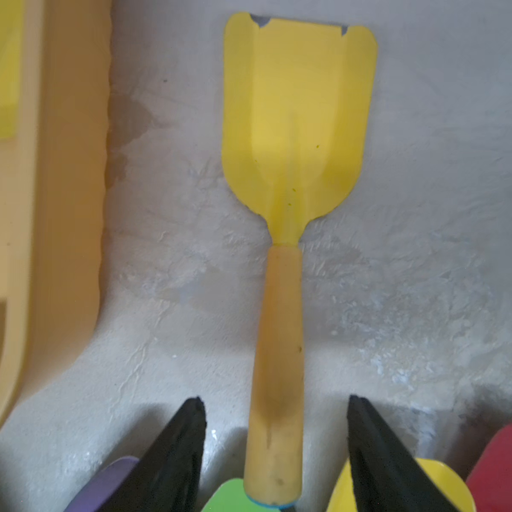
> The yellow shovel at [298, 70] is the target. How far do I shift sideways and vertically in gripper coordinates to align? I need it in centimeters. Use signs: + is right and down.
[1.1, -10.0]
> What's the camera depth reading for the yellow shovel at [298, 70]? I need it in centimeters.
14.5
